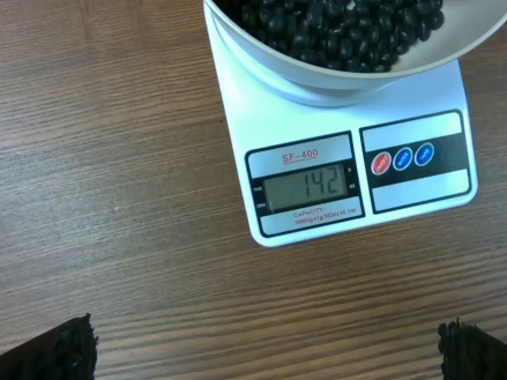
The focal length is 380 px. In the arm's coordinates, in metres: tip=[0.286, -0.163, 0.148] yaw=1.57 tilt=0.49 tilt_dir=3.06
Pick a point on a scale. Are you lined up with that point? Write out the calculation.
Scale: at (358, 165)
Spot straight below the gripper: (267, 265)
Error right in the image ≈ 0.057 m
Error up in the image ≈ 0.065 m
Image right, in the arm's axes = (cos(yaw), sin(yaw)) = (cos(1.57), sin(1.57)) = (0.001, 1.000)
Image up, in the arm's axes = (-sin(yaw), cos(yaw)) = (-1.000, 0.001)
Move = error right · image right + error up · image up = 0.057 · (0.001, 1.000) + 0.065 · (-1.000, 0.001) = (-0.065, 0.057) m
Goal = tip + move = (0.286, -0.163) + (-0.065, 0.057) = (0.221, -0.106) m
Distance to move = √((-0.065)² + 0.057²) = 0.086 m
Lined up (within 0.02 m)? 0.086 ≥ 0.02, so no
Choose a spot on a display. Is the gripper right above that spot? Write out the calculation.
Display: at (314, 185)
Spot straight below the gripper: (267, 265)
Error right in the image ≈ 0.029 m
Error up in the image ≈ 0.053 m
Image right, in the arm's axes = (cos(yaw), sin(yaw)) = (cos(1.57), sin(1.57)) = (0.001, 1.000)
Image up, in the arm's axes = (-sin(yaw), cos(yaw)) = (-1.000, 0.001)
Move = error right · image right + error up · image up = 0.029 · (0.001, 1.000) + 0.053 · (-1.000, 0.001) = (-0.053, 0.029) m
Goal = tip + move = (0.286, -0.163) + (-0.053, 0.029) = (0.233, -0.134) m
Distance to move = √((-0.053)² + 0.029²) = 0.060 m
Lined up (within 0.02 m)? 0.060 ≥ 0.02, so no
